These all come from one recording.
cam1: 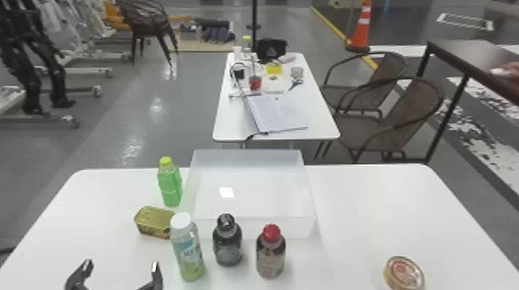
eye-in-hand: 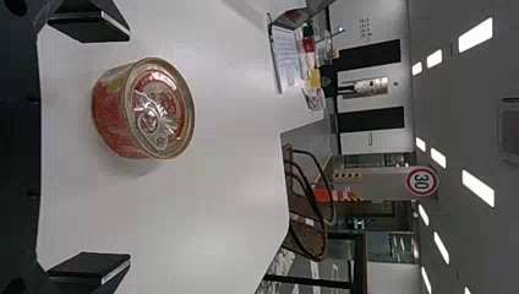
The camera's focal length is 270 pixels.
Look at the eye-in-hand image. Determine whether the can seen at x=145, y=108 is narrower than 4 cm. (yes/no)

no

